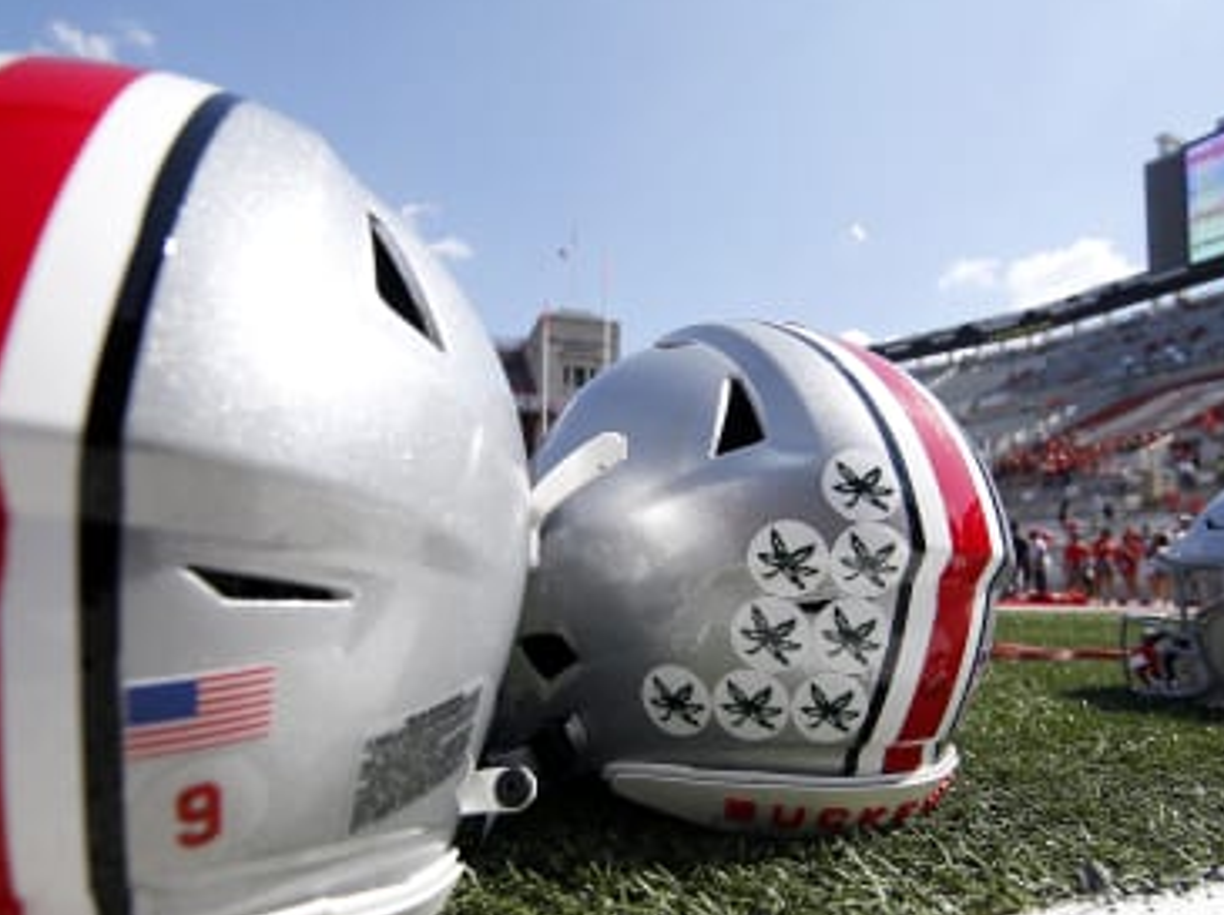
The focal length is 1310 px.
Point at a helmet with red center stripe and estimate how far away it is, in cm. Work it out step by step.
Pixel: (759, 584)
Opposite edges: (699, 819), (819, 336)
Size in the image = sqrt((819 - 699)^2 + (819 - 336)^2) = 498 px
True size ≈ 22.1 cm
Depth = focal length * true size / size in the image = 1310 * 22.1 / 498 = 58.1 cm
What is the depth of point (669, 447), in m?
0.595
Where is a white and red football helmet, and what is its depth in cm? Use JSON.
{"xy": [21, 571], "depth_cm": 31.5}
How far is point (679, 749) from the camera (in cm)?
57.6
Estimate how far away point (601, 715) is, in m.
0.589
